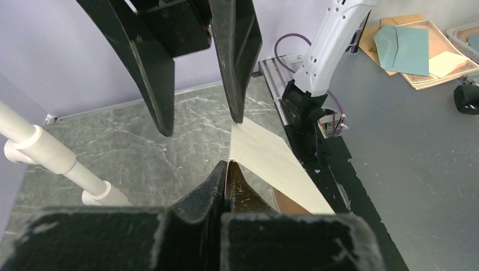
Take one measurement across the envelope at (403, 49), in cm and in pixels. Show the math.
True size ≈ 14.8 cm
Opposite edges: (377, 46), (428, 52)
Size in pixels = √((428 − 377)² + (52 − 46)²) = 51 px
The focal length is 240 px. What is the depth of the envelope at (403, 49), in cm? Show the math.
Depth = focal length × true size / size in pixels = 240 × 14.8 / 51 = 69.6 cm
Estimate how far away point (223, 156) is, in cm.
61.7
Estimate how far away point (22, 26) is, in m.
0.58
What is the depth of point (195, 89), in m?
0.77
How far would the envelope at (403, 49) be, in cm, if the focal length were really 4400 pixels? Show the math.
Depth = focal length × true size / size in pixels = 4400 × 14.8 / 51 = 1276.9 cm
